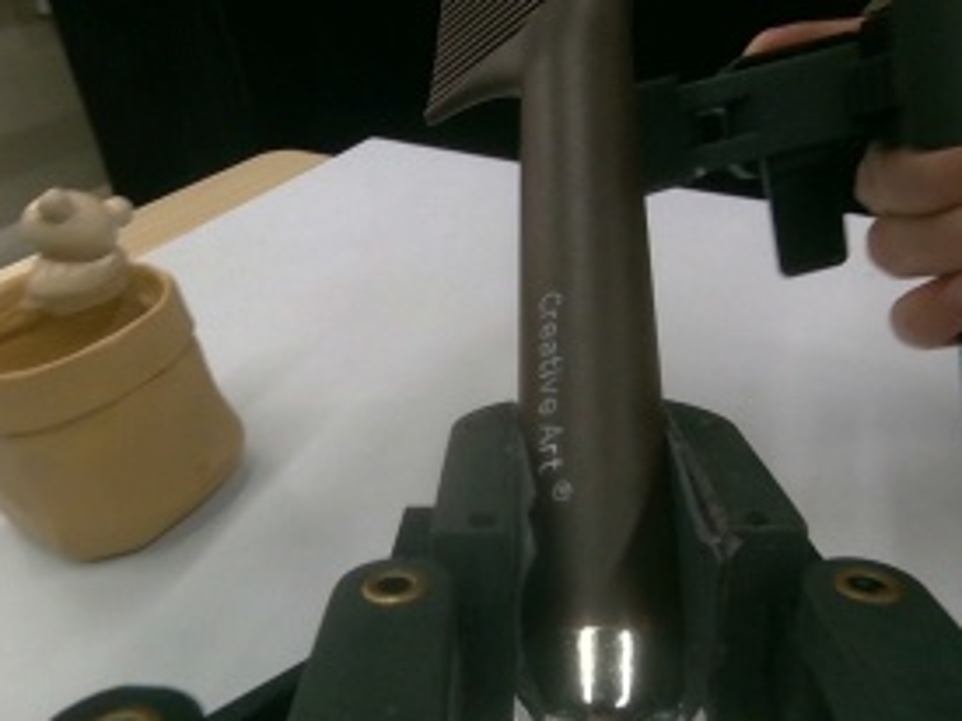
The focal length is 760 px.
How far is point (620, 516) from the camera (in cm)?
7.7
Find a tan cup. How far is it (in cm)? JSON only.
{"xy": [78, 397], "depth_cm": 21.9}
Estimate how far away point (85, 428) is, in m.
0.225
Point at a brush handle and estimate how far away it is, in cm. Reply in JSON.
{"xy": [603, 568], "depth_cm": 7.6}
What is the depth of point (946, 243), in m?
0.177
